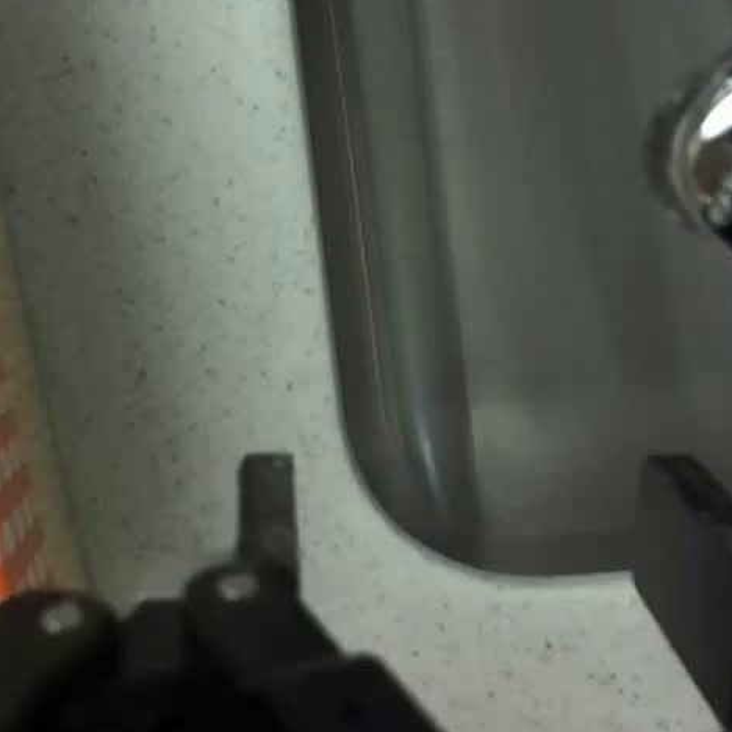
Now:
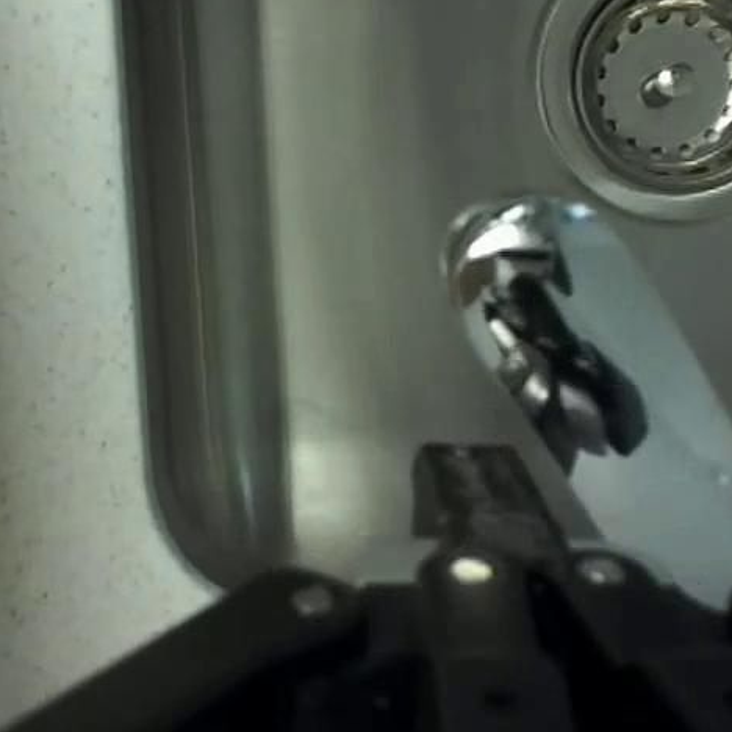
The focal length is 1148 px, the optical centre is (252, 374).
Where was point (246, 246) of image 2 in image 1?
[408, 183]
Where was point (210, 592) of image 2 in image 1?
[424, 556]
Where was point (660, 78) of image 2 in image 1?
out of view
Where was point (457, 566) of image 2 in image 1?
on the gripper
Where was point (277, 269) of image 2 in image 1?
[444, 208]
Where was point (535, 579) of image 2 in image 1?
on the gripper
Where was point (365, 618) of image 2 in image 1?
on the gripper
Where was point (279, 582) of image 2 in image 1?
on the gripper
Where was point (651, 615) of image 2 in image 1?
on the gripper
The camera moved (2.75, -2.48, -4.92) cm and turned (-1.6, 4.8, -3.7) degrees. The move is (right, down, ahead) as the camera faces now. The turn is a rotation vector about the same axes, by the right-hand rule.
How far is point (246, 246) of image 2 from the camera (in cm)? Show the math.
Same point in image 1: (408, 183)
Lens distortion: small
Without the rotation = (408, 183) rotated by (1.6, -4.8, 3.7) degrees = (324, 159)
Disparity in y = 159 - 246 = -87 px
Pixels from centre = 159 - 374 = -215 px
Depth = (focal length * move down - pixels from centre * move ahead) / disparity = (1148 * (-2.48) - (-215) * (-4.92)) / (-87) = (-2847.04 - 1057.8) / (-87) = -3904.84 / (-87) = 44.9 cm
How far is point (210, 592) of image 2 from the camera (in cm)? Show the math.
Same point in image 1: (424, 556)
Lens distortion: small
Without the rotation = (424, 556) rotated by (1.6, -4.8, 3.7) degrees = (315, 529)
Disparity in x = 315 - 210 = 105 px
Pixels from centre = 315 - 252 = 63 px
Depth = (focal length * move right - pixels from centre * move ahead) / disparity = (1148 * 2.75 - 63 * (-4.92)) / 105 = (3157 - (-309.96)) / 105 = 3466.96 / 105 = 33.0 cm
